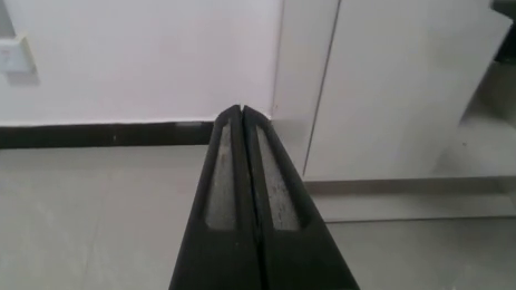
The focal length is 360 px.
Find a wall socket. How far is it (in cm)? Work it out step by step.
Position in the image: (10, 55)
Opposite edges: (5, 37), (16, 74)
Apparent size = sqrt((16 - 5)^2 + (74 - 37)^2) = 39 px
True size: about 6.8 cm
Distance from the camera = focal length * true size / apparent size = 360 * 6.8 / 39 = 62.8 cm
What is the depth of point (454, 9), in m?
0.420
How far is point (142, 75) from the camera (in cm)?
71.3
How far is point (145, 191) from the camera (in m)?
0.723
